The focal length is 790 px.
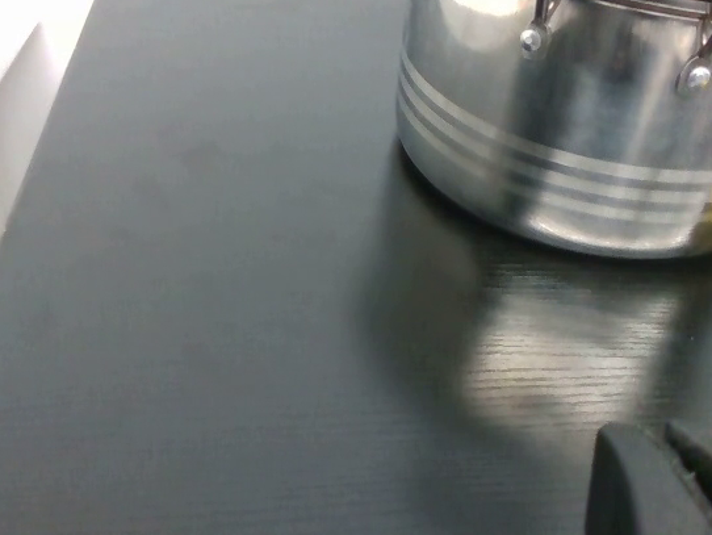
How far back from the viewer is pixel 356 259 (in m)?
0.35

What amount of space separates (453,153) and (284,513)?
0.19 m

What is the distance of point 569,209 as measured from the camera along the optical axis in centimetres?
34.8

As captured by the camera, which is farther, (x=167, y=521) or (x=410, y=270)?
(x=410, y=270)

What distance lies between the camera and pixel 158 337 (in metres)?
0.30

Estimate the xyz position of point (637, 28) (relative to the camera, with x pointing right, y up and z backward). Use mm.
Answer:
(101, 86, -290)

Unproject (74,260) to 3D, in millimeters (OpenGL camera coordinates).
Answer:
(-119, 3, -335)

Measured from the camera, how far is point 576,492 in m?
0.26

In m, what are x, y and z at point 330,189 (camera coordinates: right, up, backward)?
(-0.013, 0.038, -0.391)

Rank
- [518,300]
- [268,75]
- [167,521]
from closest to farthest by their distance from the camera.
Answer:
[167,521]
[518,300]
[268,75]

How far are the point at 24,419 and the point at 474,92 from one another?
0.725 ft

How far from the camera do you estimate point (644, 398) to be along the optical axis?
299mm

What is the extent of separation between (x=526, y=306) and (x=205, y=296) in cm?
13.4

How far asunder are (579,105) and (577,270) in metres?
0.08

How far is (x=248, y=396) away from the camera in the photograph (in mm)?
284

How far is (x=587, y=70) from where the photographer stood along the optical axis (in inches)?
12.11

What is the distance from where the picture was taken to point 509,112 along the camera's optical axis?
0.34 meters

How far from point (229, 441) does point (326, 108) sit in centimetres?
24.2

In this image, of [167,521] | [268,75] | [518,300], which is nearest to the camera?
[167,521]

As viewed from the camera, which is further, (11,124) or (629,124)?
(11,124)

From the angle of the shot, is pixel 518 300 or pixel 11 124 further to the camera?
pixel 11 124

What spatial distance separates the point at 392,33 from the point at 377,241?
235 millimetres

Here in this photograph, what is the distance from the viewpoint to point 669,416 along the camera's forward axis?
0.29 m
